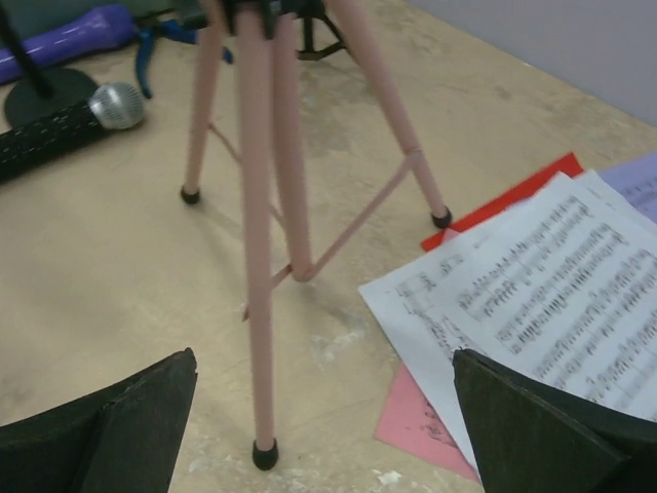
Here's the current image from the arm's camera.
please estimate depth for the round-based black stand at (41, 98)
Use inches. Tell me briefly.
20.1 inches from the camera.
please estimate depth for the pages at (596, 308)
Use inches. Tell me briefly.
15.6 inches from the camera.
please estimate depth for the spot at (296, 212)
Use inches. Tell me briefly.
12.1 inches from the camera.
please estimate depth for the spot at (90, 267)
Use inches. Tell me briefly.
16.7 inches from the camera.
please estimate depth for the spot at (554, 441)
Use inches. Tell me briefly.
3.2 inches from the camera.
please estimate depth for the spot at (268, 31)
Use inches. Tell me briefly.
6.4 inches from the camera.
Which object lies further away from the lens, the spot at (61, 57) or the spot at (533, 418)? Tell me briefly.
The spot at (61, 57) sits farther back.
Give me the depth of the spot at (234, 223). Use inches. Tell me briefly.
Approximately 17.7 inches.
